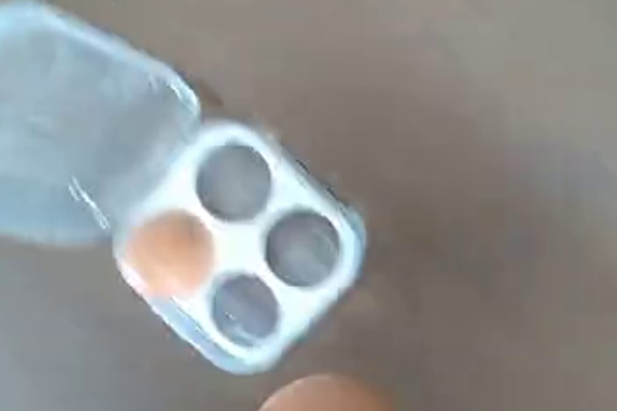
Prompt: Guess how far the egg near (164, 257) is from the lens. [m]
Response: I'd say 0.32 m.

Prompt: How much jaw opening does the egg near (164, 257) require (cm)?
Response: That'd be about 4 cm.

